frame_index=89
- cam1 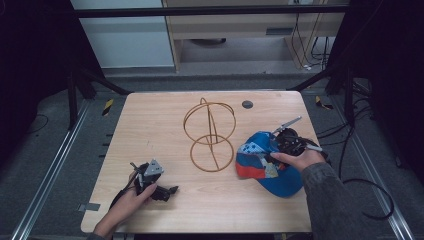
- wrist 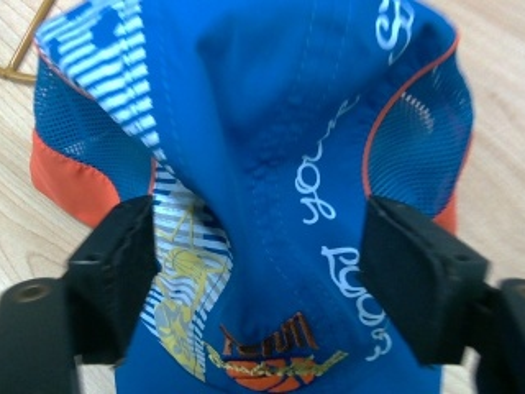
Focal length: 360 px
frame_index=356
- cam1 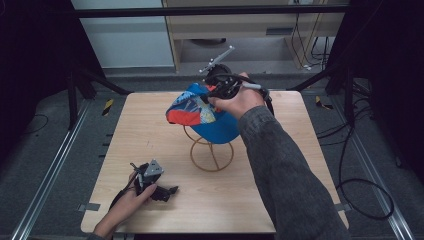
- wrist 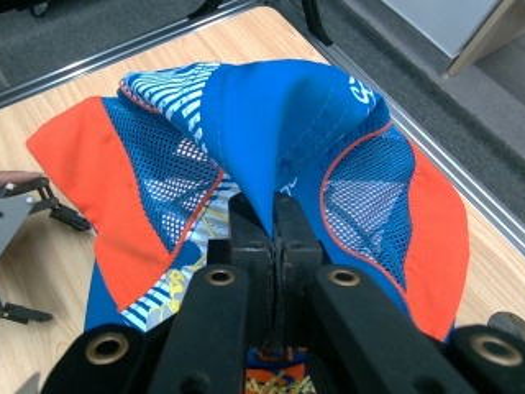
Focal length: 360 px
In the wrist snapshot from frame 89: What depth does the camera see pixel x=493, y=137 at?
Around 19.5 cm

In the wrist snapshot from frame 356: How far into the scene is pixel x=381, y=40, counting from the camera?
Around 149.6 cm

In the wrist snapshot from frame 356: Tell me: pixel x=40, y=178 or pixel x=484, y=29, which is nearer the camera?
Pixel x=40, y=178

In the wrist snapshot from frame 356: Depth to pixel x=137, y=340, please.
Around 5.5 cm

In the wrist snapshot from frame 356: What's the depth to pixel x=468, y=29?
Around 128.4 cm

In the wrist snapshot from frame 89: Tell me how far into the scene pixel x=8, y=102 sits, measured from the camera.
Around 19.1 cm

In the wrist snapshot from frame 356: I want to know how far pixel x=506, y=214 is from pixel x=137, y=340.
Around 133.2 cm

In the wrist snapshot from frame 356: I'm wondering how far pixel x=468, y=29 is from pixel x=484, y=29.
Around 5.0 cm

